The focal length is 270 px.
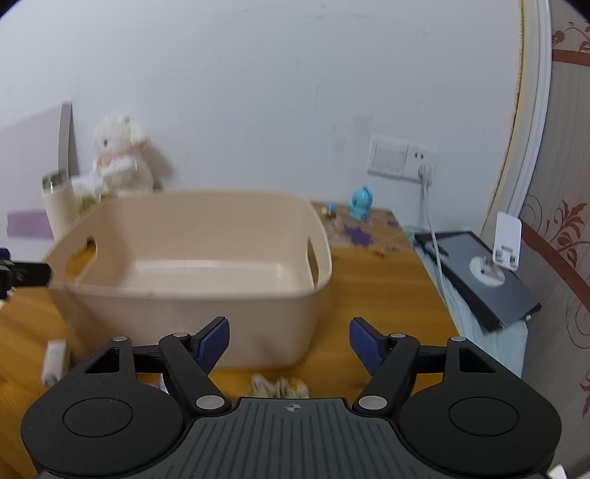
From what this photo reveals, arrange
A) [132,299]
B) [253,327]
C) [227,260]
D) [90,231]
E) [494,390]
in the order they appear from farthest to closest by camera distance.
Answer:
[227,260], [90,231], [253,327], [132,299], [494,390]

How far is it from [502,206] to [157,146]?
3.016ft

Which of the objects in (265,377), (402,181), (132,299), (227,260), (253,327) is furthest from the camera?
(402,181)

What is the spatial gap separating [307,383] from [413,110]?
578 millimetres

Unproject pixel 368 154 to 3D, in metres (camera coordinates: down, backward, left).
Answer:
(-0.234, -0.577, -0.169)

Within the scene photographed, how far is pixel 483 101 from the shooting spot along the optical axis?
46.9 centimetres

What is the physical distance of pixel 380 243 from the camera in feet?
1.657

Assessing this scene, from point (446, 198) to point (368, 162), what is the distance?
0.239 metres

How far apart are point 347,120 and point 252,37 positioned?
0.916ft

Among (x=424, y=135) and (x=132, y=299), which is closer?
(x=132, y=299)

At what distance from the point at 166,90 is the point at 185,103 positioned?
60mm

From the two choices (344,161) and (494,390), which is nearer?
(494,390)

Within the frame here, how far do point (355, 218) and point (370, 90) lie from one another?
0.939ft

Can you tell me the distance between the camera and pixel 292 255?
0.383 m

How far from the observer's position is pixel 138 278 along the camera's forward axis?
36.3 centimetres

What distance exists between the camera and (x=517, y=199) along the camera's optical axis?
55.9 centimetres

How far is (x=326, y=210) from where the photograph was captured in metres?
0.588

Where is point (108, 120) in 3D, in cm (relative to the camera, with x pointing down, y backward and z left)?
(-29.7, -43.9, 39.8)

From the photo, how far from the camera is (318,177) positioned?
24.12 inches

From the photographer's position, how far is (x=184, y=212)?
1.170 feet

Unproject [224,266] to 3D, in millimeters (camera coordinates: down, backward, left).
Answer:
(11, -398, 102)

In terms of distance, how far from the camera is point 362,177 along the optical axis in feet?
1.999
